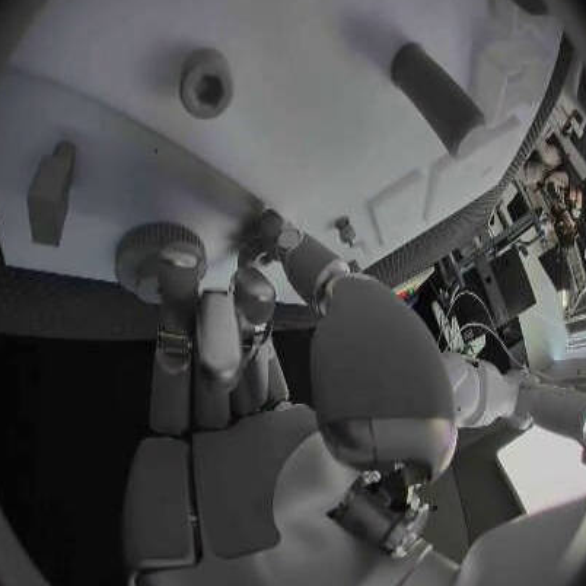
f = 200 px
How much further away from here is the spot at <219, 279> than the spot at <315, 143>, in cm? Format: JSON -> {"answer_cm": 9.0}
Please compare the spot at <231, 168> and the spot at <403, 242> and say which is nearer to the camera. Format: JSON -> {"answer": "spot at <231, 168>"}
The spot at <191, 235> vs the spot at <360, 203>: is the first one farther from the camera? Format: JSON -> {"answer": false}
